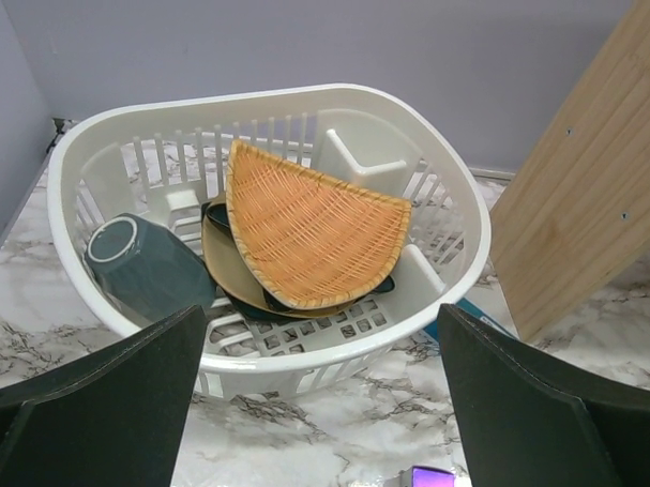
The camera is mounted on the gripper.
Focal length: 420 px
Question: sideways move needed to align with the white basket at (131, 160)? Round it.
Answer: 23 centimetres to the left.

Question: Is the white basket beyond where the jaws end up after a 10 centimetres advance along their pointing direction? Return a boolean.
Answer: True

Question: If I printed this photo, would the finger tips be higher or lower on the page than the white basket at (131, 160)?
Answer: Lower.

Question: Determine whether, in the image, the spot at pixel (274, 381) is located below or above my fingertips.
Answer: Below.

